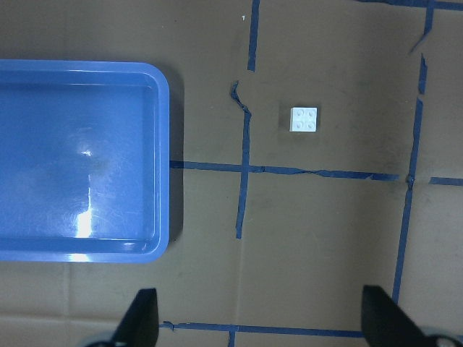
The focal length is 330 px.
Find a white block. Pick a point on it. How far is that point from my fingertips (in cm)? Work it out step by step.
Where the fingertips would meet: at (258, 296), depth ~ 16.0 cm
White block: at (302, 122), depth ~ 44.8 cm
Ahead = object depth - fingertip depth = 44.8 - 16.0 = 28.8 cm
Right of the fingertips ~ 7.9 cm
Down from the fingertips ~ -12.5 cm
Distance = sqrt(ahead**2 + right**2 + down**2) = sqrt(28.8**2 + 7.9**2 + (-12.5)**2) = 32.4 cm
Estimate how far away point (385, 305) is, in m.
0.125
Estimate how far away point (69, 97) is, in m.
0.457
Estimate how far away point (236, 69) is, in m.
0.458
